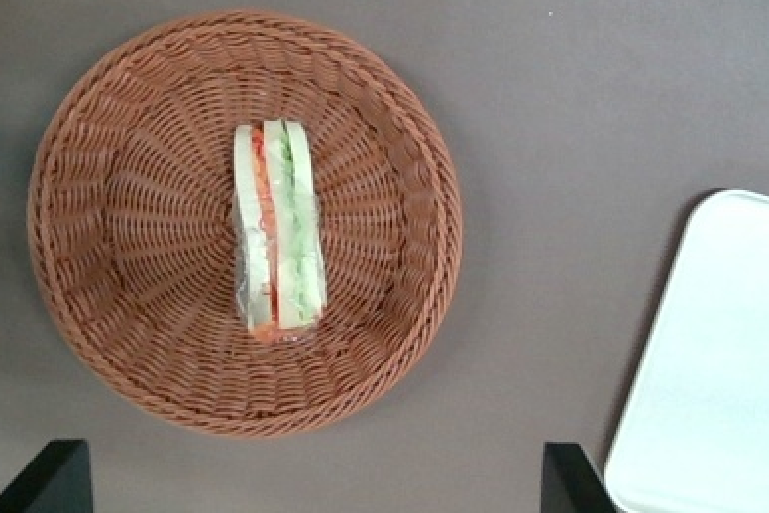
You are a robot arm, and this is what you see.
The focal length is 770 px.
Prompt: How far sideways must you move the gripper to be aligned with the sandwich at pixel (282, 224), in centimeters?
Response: Left by 4.8 cm

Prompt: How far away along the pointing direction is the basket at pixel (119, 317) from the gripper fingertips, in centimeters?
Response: Roughly 38.9 cm

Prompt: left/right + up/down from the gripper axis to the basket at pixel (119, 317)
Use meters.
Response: Left by 0.176 m / down by 0.095 m

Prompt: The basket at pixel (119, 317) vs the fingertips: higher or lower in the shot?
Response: Higher

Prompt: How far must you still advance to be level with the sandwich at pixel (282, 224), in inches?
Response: Roughly 12.8 in

